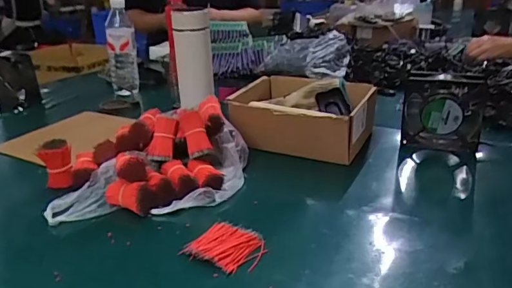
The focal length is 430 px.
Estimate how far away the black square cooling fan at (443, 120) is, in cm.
71.5
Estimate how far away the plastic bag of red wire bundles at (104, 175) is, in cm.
62.5
